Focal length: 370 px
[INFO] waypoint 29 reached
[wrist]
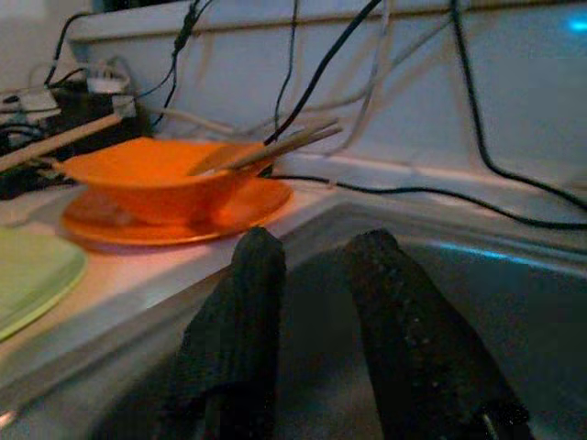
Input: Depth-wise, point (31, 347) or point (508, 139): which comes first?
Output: Point (31, 347)
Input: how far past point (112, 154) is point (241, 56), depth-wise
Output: 3.8 inches
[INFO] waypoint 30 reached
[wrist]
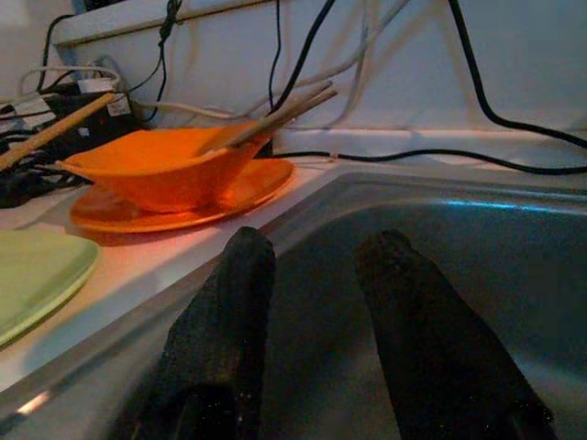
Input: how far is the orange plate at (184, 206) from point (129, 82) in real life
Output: 16.4 inches
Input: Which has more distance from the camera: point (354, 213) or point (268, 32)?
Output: Point (268, 32)
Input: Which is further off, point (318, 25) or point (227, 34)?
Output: Point (227, 34)
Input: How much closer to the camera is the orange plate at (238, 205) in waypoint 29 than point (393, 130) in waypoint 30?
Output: 2.3 inches
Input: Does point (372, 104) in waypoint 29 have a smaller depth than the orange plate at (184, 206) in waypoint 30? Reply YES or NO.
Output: NO
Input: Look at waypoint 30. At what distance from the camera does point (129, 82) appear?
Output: 24.7 inches
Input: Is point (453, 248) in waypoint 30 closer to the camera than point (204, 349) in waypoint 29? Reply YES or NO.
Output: NO
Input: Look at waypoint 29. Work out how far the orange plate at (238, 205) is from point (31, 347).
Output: 7.9 inches
